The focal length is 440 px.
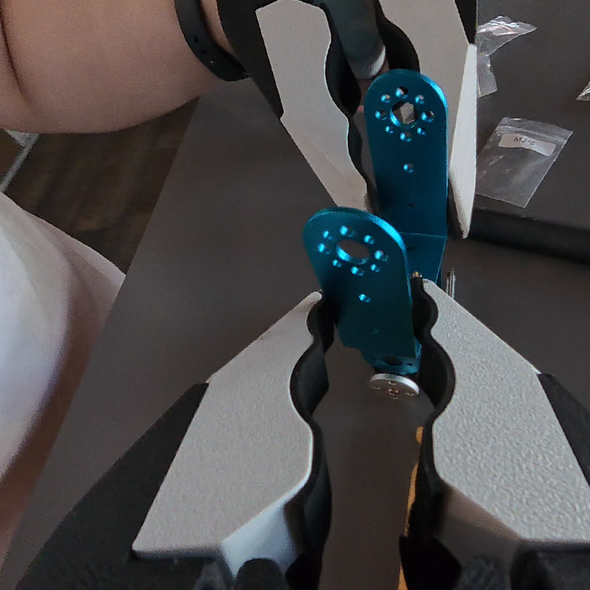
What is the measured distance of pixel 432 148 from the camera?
131 mm

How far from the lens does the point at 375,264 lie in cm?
10.4

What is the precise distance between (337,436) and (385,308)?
83 mm

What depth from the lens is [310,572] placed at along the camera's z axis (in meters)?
0.15

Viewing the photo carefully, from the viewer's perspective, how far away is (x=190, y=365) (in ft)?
0.74

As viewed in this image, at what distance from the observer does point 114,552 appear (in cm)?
6.6

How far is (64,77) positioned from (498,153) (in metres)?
0.30

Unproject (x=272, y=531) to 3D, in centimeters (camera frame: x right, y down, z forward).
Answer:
(-0.3, 3.7, 6.7)

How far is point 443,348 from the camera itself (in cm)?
9.7

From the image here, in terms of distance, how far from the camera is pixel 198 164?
0.32m

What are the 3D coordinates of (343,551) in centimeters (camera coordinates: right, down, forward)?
(1.9, 9.4, 15.3)

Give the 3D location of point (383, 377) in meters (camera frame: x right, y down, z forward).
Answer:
(0.031, 0.029, 0.145)

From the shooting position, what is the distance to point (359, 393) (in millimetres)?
187

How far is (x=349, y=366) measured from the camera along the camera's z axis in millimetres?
195
